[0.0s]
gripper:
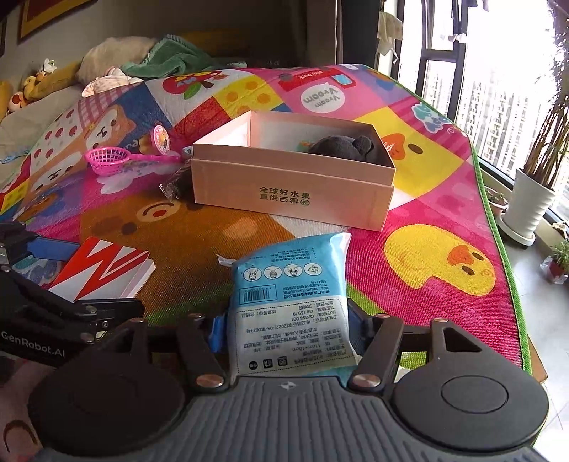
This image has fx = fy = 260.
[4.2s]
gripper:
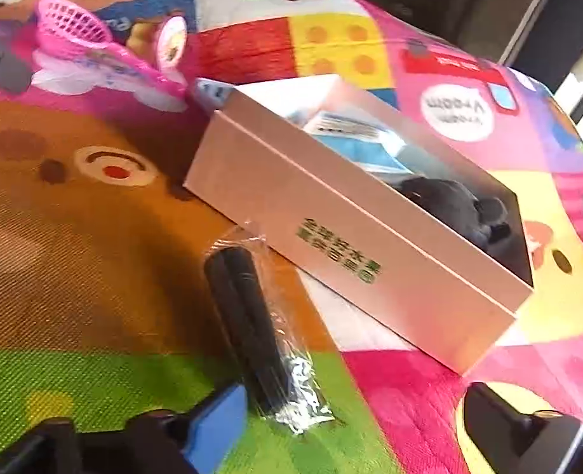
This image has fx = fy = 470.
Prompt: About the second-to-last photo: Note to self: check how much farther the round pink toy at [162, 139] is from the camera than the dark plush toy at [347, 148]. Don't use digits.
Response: thirteen centimetres

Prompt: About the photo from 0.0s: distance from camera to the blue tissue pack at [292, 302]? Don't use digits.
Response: eleven centimetres

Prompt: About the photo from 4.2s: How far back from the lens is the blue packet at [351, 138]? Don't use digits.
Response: thirty-one centimetres

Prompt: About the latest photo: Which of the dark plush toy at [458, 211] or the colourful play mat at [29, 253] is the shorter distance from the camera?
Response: the colourful play mat

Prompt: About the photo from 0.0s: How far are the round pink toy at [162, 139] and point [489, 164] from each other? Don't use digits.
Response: two hundred forty-three centimetres

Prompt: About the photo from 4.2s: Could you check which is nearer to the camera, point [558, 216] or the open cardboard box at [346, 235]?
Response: the open cardboard box at [346, 235]

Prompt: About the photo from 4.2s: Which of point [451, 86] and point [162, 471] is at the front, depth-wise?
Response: point [162, 471]

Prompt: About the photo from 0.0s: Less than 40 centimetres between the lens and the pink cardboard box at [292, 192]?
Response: yep

